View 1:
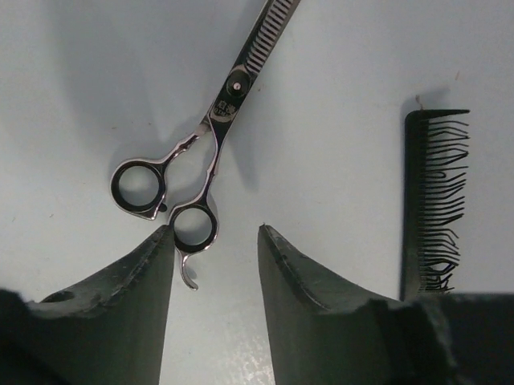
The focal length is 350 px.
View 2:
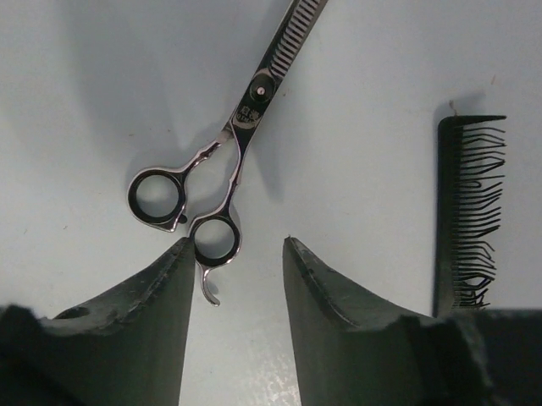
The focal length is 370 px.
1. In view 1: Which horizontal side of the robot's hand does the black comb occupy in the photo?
right
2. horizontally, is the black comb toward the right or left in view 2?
right
